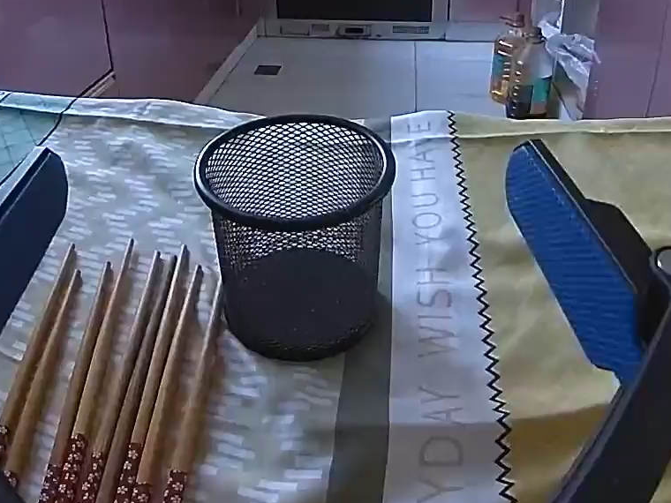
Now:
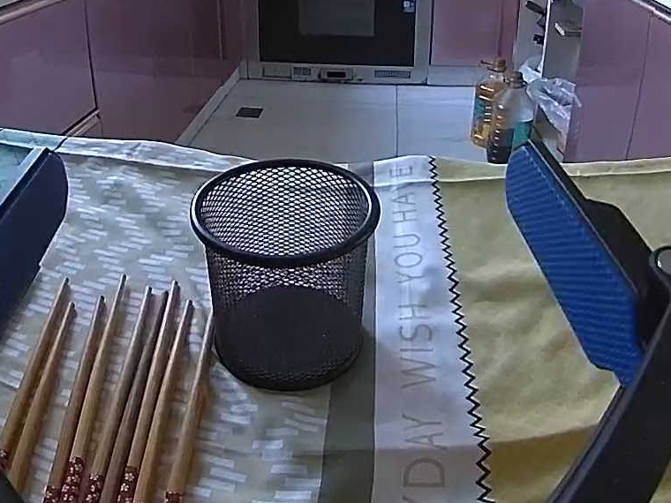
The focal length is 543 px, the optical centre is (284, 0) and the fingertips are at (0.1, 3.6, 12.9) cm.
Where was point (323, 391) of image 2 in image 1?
[337, 361]
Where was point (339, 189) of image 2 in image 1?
[353, 146]
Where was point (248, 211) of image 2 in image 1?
[256, 170]
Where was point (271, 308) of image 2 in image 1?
[282, 274]
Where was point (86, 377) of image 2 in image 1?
[91, 348]
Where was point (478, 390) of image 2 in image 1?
[498, 361]
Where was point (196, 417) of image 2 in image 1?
[203, 390]
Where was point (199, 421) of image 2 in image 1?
[207, 394]
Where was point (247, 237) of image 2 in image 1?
[256, 199]
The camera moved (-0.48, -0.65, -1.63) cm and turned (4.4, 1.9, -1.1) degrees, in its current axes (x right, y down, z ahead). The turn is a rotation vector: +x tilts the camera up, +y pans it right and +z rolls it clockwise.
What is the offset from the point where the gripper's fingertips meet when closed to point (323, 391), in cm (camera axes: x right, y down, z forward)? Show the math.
Same point in image 1: (337, 361)
Lens distortion: too large to triangulate
Estimated depth ≈ 22.5 cm
Right of the camera ≈ 2.0 cm
Down from the camera ≈ 20.0 cm
Offset = (right, down, depth) - fingertips = (2.0, 20.0, 22.5) - (0.1, 3.6, 12.9) = (1.9, 16.4, 9.6) cm
Between the fingers? no
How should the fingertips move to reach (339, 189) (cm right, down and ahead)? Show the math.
Same point in image 1: (353, 146)
Lens distortion: small
With the camera's turn undone = (353, 146) rotated by (-4.4, -1.9, 1.1) degrees = (333, 192)
Shift in x = 333 - 339 = -6 px, too small to triangulate
Estimated depth ≈ 27.1 cm
Right of the camera ≈ 2.9 cm
Down from the camera ≈ 9.9 cm
Offset = (right, down, depth) - fingertips = (2.9, 9.9, 27.1) - (0.1, 3.6, 12.9) = (2.8, 6.3, 14.2) cm
Between the fingers? no
